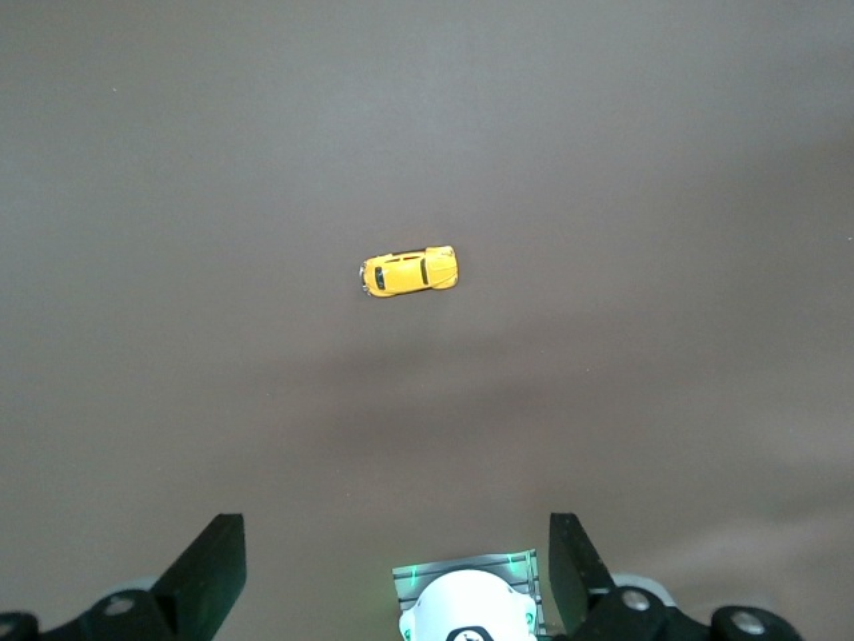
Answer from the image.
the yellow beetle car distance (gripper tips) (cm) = 42.4
